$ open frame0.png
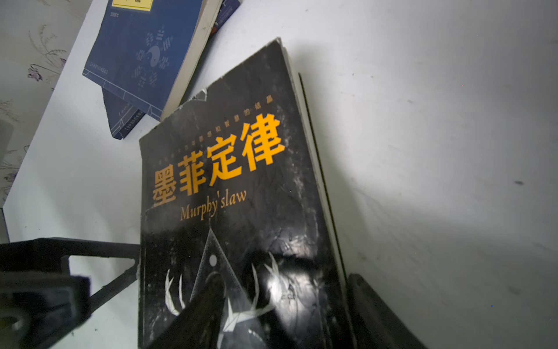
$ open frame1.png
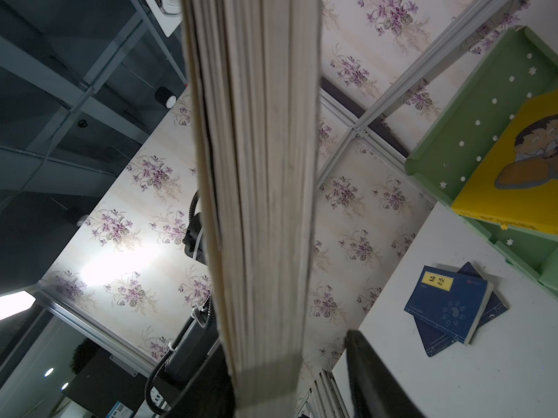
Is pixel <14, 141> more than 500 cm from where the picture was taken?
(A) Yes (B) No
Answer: (B) No
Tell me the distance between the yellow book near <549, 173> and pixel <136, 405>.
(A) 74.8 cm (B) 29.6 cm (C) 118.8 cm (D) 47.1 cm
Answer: (C) 118.8 cm
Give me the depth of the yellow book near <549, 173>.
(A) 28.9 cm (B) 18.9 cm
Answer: (B) 18.9 cm
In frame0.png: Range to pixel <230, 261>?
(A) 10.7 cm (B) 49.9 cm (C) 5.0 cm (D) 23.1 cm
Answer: (A) 10.7 cm
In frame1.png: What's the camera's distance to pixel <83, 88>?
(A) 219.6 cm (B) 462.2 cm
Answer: (A) 219.6 cm
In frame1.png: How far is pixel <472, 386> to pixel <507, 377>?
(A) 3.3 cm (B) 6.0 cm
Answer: (B) 6.0 cm
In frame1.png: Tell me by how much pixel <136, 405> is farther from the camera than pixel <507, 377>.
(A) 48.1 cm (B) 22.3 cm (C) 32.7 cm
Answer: (A) 48.1 cm
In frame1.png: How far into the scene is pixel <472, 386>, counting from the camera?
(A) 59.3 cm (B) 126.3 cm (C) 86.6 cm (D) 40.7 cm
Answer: (D) 40.7 cm
